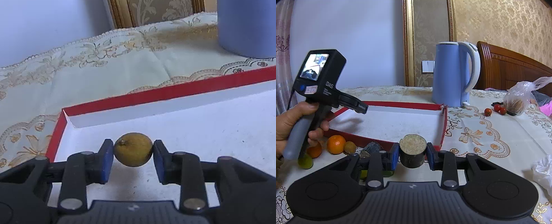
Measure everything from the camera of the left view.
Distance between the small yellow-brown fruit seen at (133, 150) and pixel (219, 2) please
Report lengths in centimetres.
31.8 centimetres
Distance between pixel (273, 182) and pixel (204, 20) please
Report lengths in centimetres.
50.7 centimetres
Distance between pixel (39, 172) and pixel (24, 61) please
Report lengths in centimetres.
55.0 centimetres
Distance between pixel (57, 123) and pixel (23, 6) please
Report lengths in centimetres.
68.5 centimetres
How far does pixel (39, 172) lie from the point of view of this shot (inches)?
3.2 inches
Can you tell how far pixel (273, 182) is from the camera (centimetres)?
6.6 centimetres
